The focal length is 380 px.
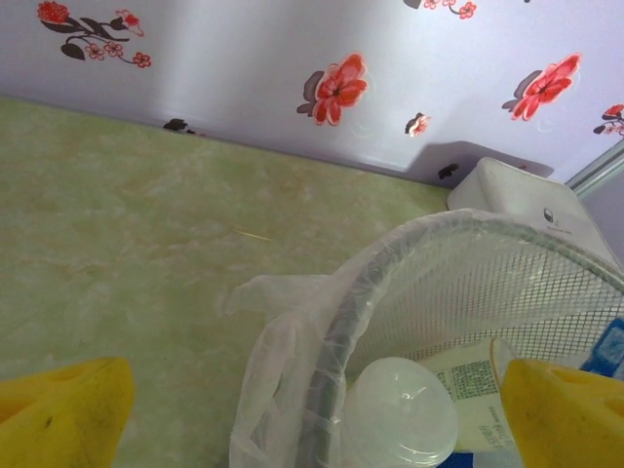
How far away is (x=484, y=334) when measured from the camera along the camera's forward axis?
10.69 inches

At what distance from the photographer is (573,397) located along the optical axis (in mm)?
70

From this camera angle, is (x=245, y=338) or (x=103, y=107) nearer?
(x=245, y=338)

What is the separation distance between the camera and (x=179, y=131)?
1.823 feet

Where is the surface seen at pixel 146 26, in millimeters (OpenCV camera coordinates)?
(-190, -238, 436)

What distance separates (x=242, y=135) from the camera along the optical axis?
58.1cm

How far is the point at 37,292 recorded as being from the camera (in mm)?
345

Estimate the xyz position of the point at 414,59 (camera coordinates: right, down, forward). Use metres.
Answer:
(0.142, -0.240, 0.526)

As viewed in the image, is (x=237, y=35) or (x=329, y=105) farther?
(x=329, y=105)

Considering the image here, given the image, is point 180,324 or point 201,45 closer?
point 180,324

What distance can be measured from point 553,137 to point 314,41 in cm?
49.4

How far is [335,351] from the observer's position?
0.116 metres

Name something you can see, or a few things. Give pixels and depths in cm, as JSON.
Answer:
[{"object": "white-capped bottle", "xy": [400, 414], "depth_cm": 18.9}]

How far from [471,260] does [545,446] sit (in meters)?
0.150

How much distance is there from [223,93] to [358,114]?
202 millimetres

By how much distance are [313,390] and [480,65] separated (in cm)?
57.9

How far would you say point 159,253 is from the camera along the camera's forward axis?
1.359 feet

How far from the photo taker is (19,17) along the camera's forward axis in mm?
409
